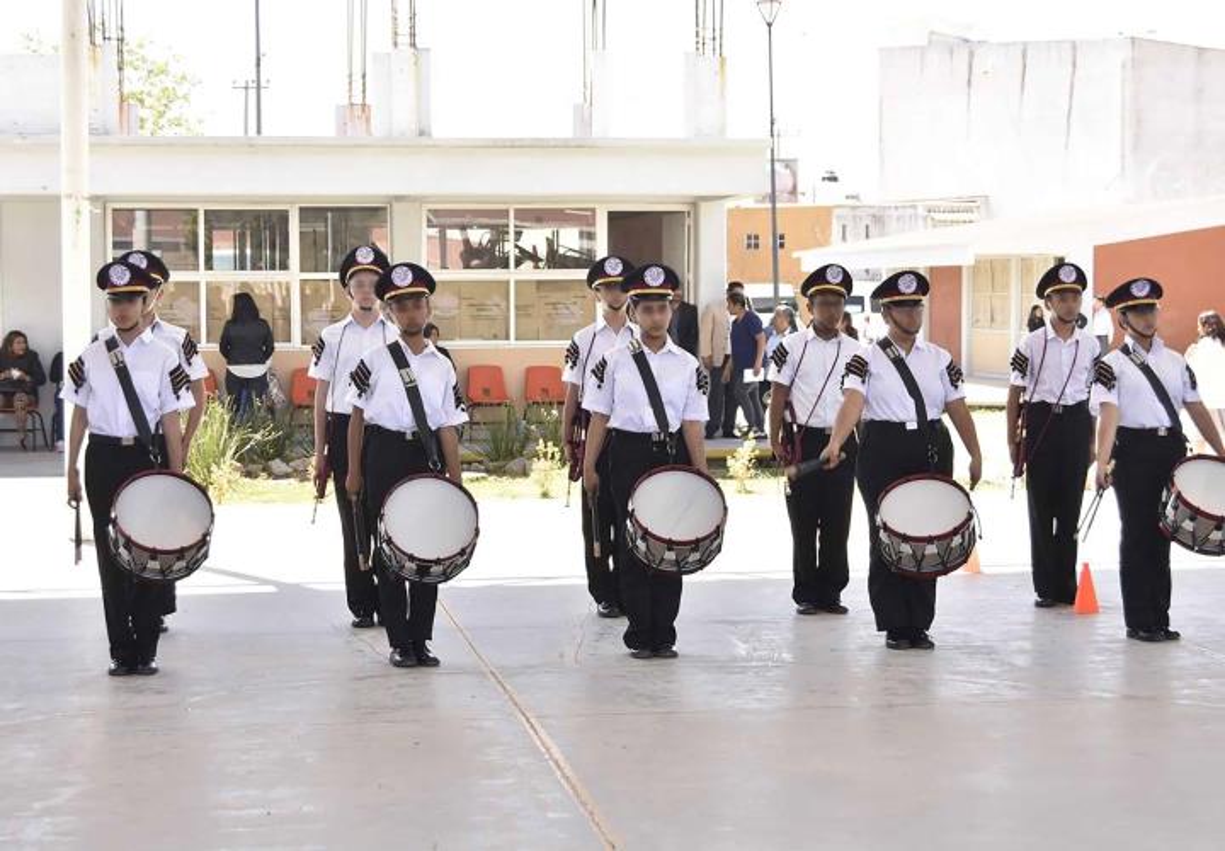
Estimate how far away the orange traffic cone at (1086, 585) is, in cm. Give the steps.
Edge pixels: (1086, 562), (1086, 614)
Physical size ≈ 29.0 cm
Size in the image = 614 - 562 = 52 px
Focal length ≈ 2030 px
Depth = focal length · physical size / size in the image = 2030 · 29.0 / 52 = 1132.1 cm
